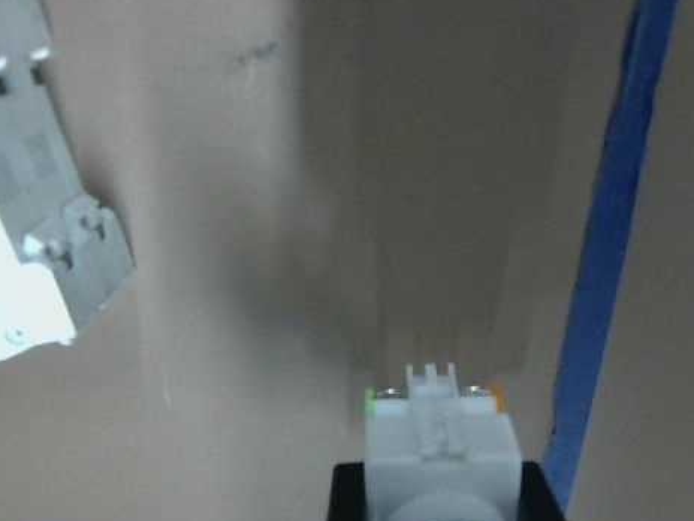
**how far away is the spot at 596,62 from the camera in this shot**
15.0 centimeters.

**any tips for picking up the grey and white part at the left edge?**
grip the solid sides, avoid the thin tabs

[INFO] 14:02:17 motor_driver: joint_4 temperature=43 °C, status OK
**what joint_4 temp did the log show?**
43 °C

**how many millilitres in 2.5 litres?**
2500 mL

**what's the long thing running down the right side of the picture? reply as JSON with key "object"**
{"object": "strip of blue tape"}

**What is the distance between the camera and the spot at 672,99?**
15.2 centimeters.

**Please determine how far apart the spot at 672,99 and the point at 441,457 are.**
9.5 centimeters.

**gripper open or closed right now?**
looks closed on a part

